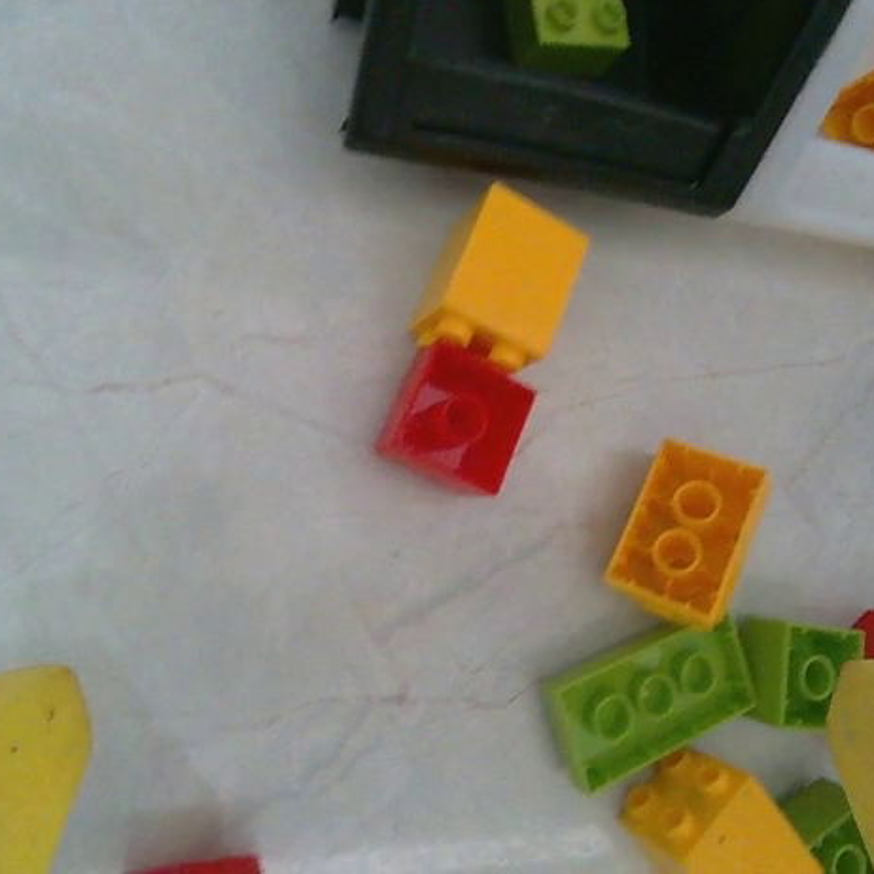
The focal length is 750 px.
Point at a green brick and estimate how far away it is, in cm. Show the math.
Location: (657, 693)
Edges: (627, 643), (675, 750)
Size in pixels = √((675 - 627)² + (750 - 643)²) = 117 px
Actual size ≈ 3.4 cm
Depth = focal length × actual size / size in pixels = 750 × 3.4 / 117 = 21.8 cm
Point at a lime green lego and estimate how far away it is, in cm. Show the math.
Location: (568, 27)
Edges: (507, 20), (627, 20)
Size in pixels = 627 - 507 = 120 px
Actual size ≈ 3.7 cm
Depth = focal length × actual size / size in pixels = 750 × 3.7 / 120 = 23.1 cm
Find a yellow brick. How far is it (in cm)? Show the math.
Location: (496, 296)
Edges: (477, 342), (535, 206)
Size in pixels = √((535 - 477)² + (342 - 206)²) = 148 px
Actual size ≈ 4.0 cm
Depth = focal length × actual size / size in pixels = 750 × 4.0 / 148 = 20.3 cm
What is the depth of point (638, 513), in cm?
21.8
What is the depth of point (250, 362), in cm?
20.1
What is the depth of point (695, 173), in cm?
21.6
